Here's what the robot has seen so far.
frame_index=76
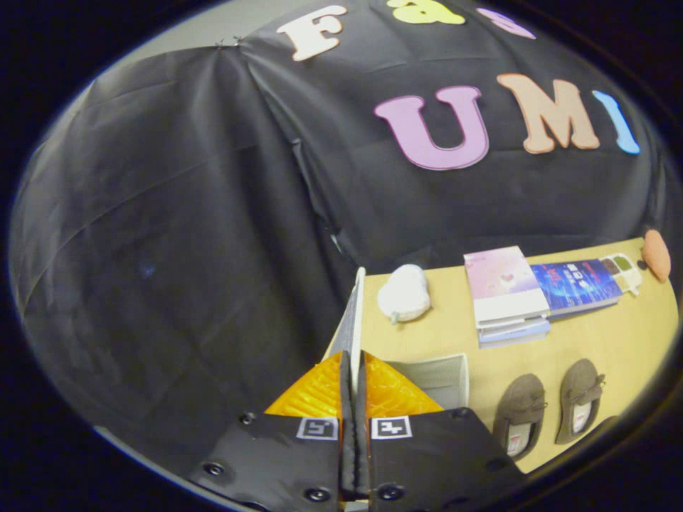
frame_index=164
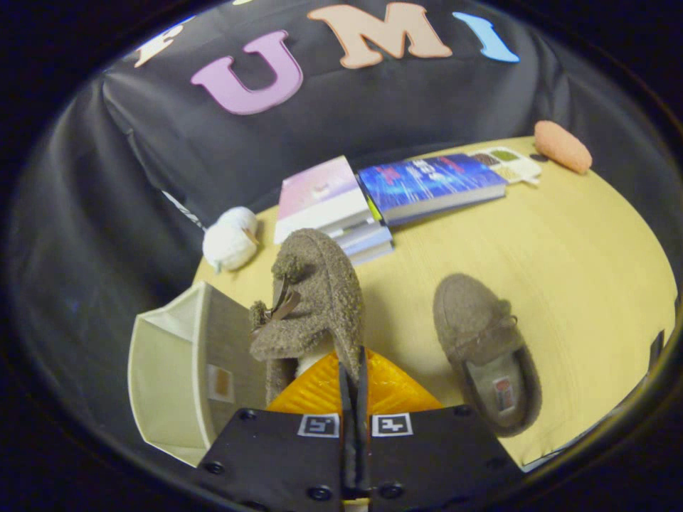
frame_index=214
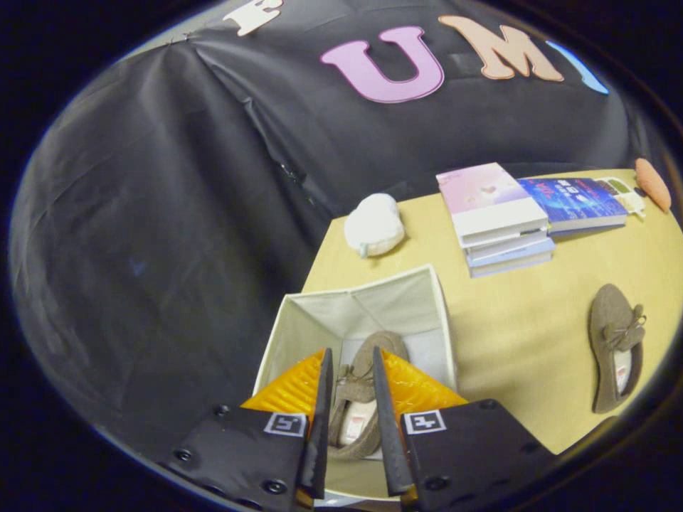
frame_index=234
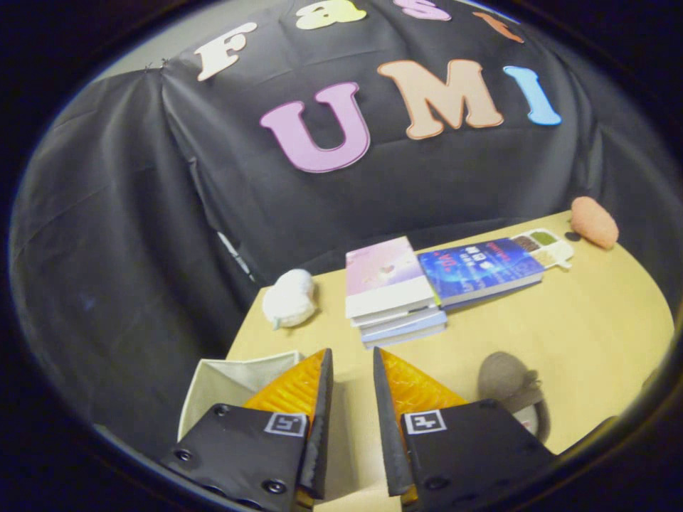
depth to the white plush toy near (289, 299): 53.2 cm
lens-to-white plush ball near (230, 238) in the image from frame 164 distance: 47.9 cm
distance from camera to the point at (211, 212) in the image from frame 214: 51.5 cm
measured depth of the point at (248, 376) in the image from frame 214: 51.3 cm
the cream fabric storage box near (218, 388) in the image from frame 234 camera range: 29.6 cm
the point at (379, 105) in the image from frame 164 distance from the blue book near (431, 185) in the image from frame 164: 42.2 cm
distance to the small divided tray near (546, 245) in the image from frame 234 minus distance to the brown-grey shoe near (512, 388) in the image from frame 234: 26.7 cm
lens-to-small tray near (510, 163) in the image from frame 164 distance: 42.4 cm
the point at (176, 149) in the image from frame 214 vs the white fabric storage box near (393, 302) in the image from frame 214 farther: the point at (176, 149) in the image from frame 214
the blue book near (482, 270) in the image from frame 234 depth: 44.0 cm
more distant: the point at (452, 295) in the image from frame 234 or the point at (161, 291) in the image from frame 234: the point at (161, 291) in the image from frame 234
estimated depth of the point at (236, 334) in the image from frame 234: 75.7 cm
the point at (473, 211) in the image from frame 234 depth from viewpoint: 72.5 cm
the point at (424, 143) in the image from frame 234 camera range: 61.4 cm
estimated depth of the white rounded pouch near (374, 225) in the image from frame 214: 47.0 cm
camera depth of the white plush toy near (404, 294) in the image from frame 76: 54.3 cm
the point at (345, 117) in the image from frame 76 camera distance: 64.3 cm
